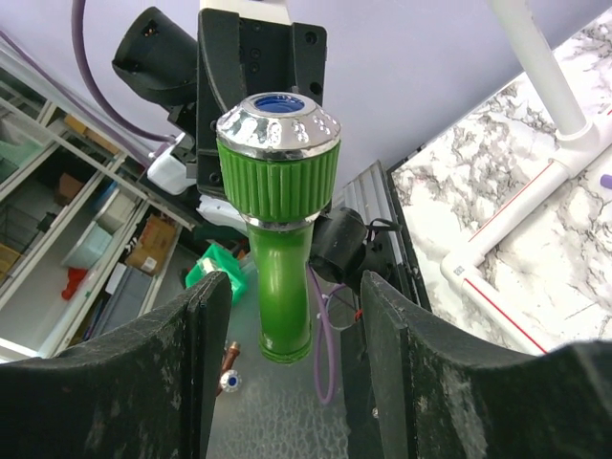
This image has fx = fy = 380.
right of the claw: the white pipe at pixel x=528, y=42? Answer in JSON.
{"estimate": true}

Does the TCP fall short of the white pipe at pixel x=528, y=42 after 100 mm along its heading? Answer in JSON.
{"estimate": true}

